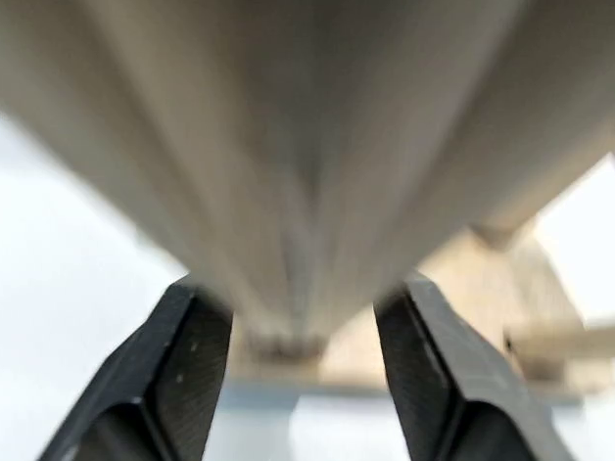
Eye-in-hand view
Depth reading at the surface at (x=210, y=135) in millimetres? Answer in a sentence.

The surface at (x=210, y=135) sits 35 millimeters from the camera.

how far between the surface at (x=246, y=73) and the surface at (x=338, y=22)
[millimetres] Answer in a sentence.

The direct distance between the surface at (x=246, y=73) and the surface at (x=338, y=22) works out to 10 millimeters.

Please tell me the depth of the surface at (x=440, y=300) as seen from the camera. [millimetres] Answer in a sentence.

Measured from the camera, the surface at (x=440, y=300) is 68 millimeters away.

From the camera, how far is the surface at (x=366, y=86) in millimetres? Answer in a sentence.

The distance from the camera to the surface at (x=366, y=86) is 31 millimeters.

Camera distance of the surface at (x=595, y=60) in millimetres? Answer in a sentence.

From the look of it, the surface at (x=595, y=60) is 29 millimeters from the camera.

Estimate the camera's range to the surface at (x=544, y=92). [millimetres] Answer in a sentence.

The camera sees the surface at (x=544, y=92) at a depth of 32 millimeters.

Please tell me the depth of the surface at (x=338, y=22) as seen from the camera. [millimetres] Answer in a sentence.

From where the picture was taken, the surface at (x=338, y=22) is about 27 millimeters away.

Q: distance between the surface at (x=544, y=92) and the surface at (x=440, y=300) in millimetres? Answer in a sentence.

The vector from the surface at (x=544, y=92) to the surface at (x=440, y=300) has a length of 48 millimeters.

